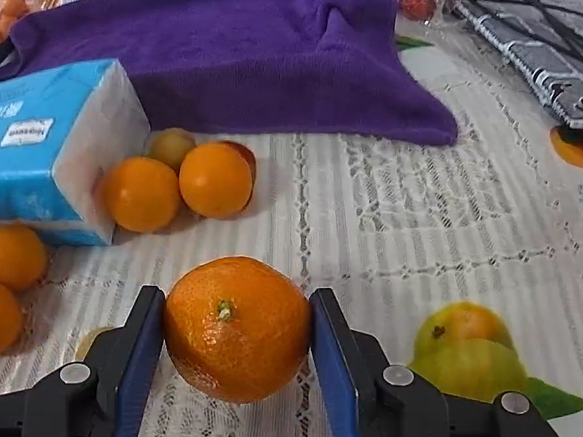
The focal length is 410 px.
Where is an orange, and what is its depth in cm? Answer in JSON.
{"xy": [234, 316], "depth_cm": 9.5}
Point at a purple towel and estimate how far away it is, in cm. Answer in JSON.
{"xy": [325, 58], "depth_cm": 19.5}
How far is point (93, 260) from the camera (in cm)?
18.3
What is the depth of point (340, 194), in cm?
18.2
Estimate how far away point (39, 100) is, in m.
0.176
